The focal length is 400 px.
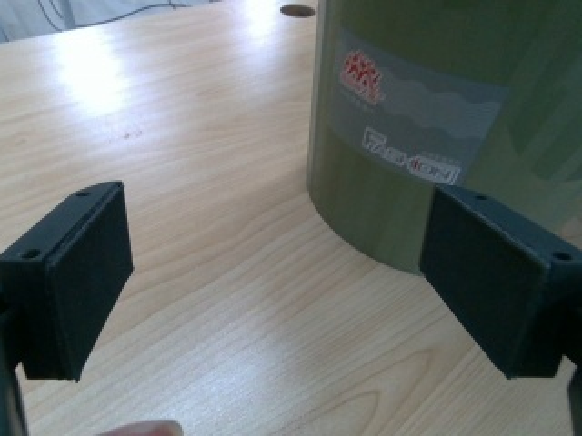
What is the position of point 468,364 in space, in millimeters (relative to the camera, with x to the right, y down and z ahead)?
(91, 76, 212)

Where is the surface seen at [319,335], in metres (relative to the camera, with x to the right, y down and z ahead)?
(0.014, 0.063, 0.212)

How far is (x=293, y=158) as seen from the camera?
1.029ft

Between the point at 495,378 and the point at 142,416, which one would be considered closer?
the point at 142,416

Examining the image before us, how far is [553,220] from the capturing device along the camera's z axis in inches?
8.47

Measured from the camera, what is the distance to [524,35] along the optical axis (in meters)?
0.136

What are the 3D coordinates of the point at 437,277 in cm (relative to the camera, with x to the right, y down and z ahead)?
(3.8, 1.5, 10.6)

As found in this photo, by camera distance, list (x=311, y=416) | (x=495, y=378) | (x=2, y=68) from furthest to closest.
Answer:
(x=2, y=68), (x=495, y=378), (x=311, y=416)

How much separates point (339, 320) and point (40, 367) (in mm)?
166

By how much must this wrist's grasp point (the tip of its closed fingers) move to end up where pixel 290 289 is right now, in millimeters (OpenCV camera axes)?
(-1, 35, 117)

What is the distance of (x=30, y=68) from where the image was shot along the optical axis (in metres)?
0.375

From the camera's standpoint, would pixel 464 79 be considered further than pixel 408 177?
No

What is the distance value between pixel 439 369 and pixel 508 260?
14.7 cm

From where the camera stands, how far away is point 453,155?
0.581 ft

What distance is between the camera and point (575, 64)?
0.460 ft

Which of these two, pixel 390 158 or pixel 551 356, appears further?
pixel 390 158

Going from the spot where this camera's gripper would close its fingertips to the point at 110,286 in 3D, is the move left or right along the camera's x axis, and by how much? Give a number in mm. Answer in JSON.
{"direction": "left", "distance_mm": 44}

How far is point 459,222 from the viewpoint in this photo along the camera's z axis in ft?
0.315

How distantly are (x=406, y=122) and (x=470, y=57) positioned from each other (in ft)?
0.121

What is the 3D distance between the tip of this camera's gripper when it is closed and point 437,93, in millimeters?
94

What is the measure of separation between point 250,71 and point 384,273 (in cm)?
26.5

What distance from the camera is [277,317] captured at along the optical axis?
21.7cm

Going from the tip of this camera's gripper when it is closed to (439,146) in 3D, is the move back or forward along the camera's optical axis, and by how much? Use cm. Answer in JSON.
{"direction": "forward", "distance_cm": 6.4}

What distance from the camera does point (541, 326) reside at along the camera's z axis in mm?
77

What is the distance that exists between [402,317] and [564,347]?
151 mm

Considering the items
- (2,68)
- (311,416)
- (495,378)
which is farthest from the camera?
(2,68)

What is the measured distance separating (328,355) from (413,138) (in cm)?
11.4
